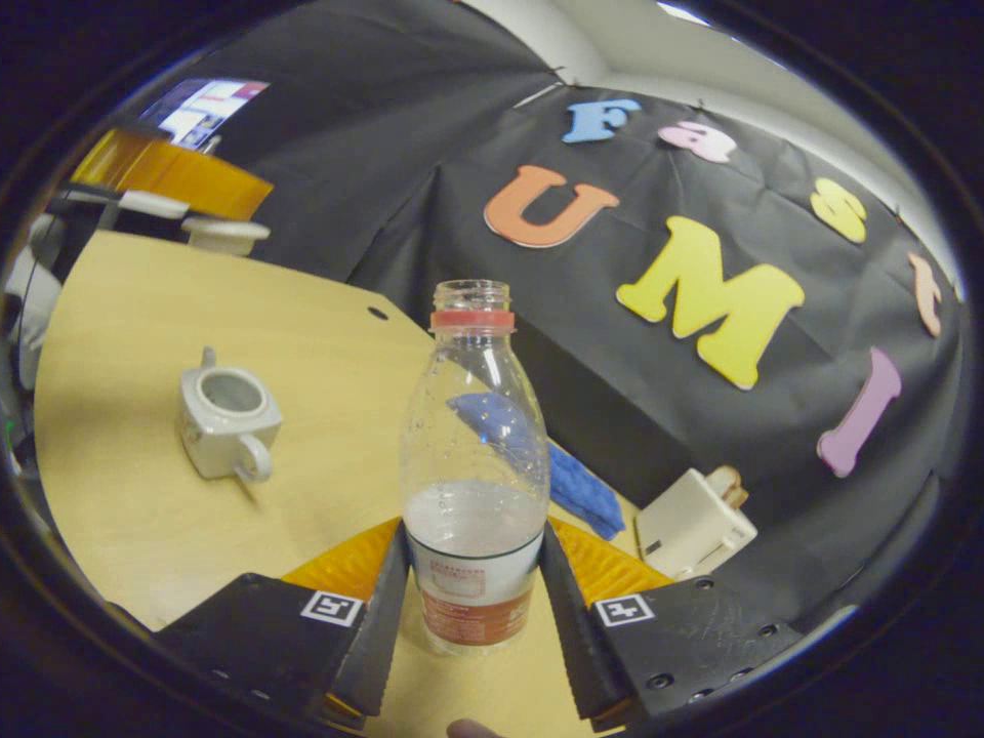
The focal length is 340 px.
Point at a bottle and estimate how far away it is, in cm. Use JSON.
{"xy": [475, 452], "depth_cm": 10.8}
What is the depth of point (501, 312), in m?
0.111
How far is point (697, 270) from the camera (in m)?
0.564
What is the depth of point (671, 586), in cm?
7.1
